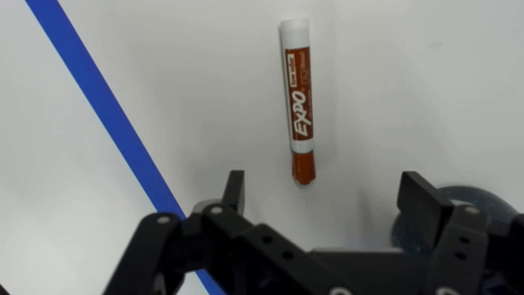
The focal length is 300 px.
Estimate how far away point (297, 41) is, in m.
0.195
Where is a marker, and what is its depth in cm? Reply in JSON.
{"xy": [293, 28], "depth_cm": 19.5}
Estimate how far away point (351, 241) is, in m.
0.261
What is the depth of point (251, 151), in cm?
23.7
